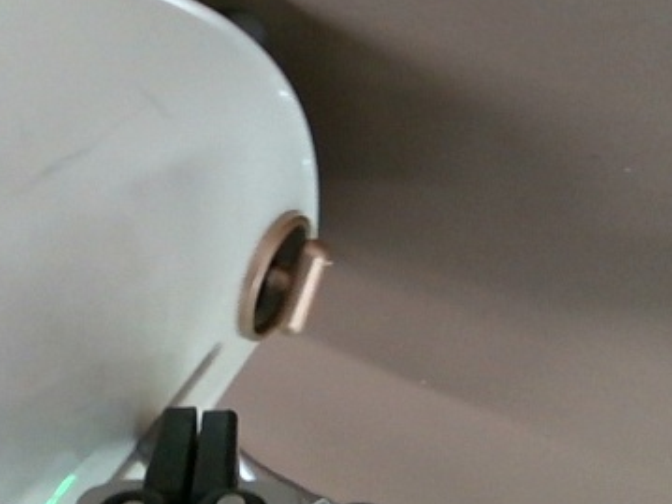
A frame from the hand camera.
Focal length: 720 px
In this image, the depth of point column 397, row 298 is roughly 263mm.
Along the camera's viewing axis, point column 133, row 435 is 166mm out.
Measured point to point, point column 367, row 295 and point column 133, row 435 are 122mm apart.
